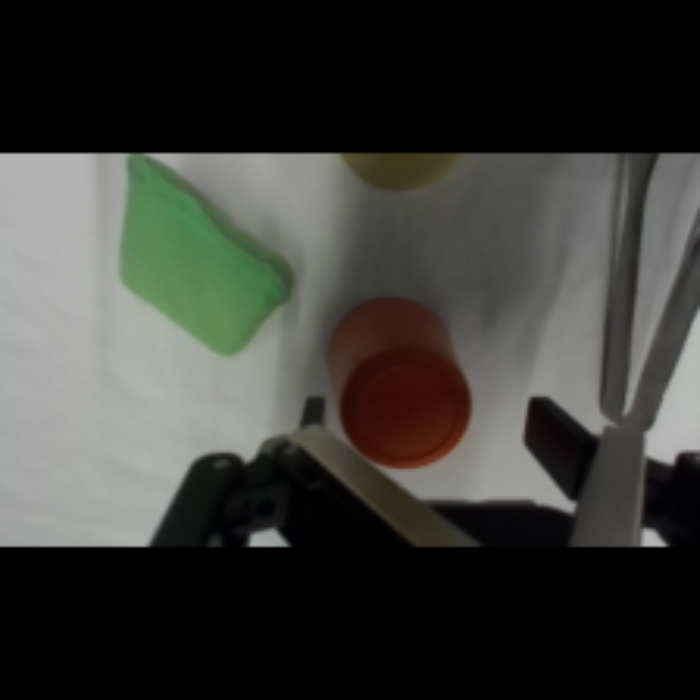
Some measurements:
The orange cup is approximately 5.4 cm in width.
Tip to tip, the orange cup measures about 9.0 cm.
